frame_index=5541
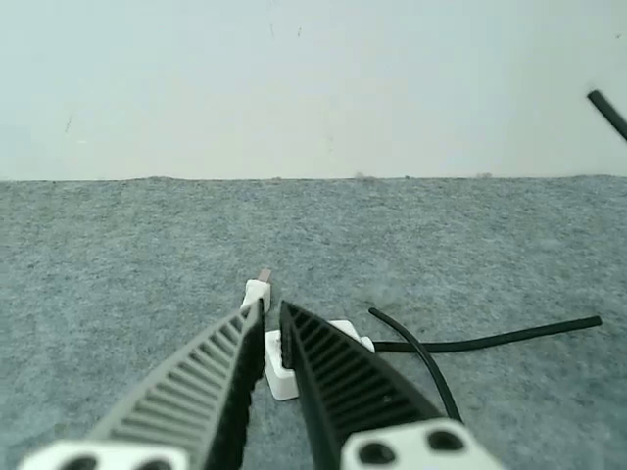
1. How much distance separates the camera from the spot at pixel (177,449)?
7.5 cm from the camera.
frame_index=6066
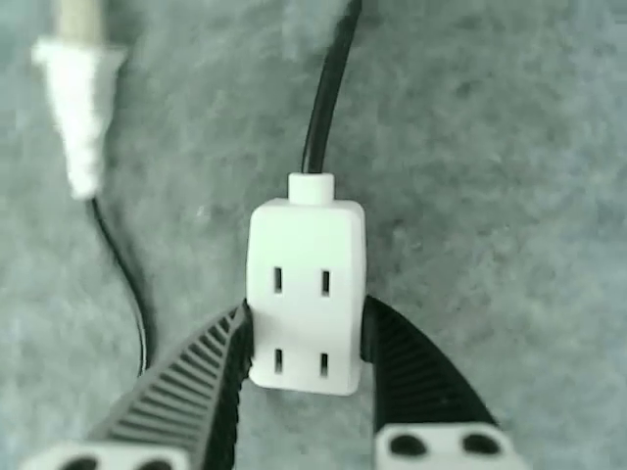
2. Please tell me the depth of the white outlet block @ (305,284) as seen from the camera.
Approximately 10.9 cm.
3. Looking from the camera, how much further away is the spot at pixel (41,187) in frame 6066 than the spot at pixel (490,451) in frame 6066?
My estimate is 6.3 cm.
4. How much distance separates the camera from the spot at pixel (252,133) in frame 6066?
About 13.4 cm from the camera.
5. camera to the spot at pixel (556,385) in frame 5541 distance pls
21.6 cm from the camera.
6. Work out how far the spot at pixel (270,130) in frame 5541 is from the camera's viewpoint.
Depth: 39.7 cm.
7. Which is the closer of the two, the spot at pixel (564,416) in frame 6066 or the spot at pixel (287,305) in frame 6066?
It's the spot at pixel (287,305) in frame 6066.
